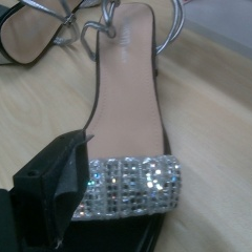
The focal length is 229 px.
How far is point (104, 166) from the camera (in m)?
0.134
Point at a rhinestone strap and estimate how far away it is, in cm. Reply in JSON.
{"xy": [133, 186], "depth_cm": 13.0}
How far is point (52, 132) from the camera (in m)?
0.200
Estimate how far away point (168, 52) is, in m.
0.251
